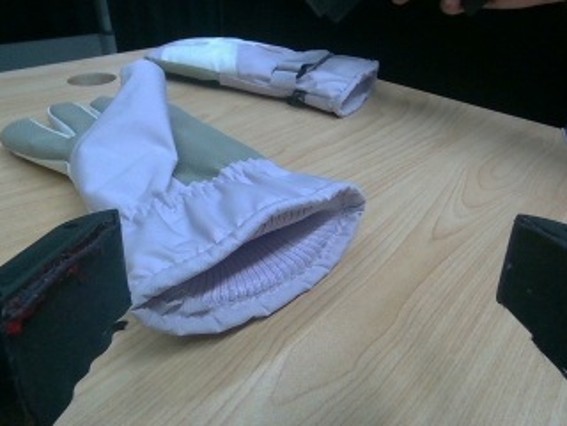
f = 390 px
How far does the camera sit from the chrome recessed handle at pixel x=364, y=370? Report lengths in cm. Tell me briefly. I can't tell, because I don't see any chrome recessed handle.
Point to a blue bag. I can't answer that: there isn't a blue bag in the photo.
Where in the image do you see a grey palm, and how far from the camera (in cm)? x=208, y=151, 21.6 cm
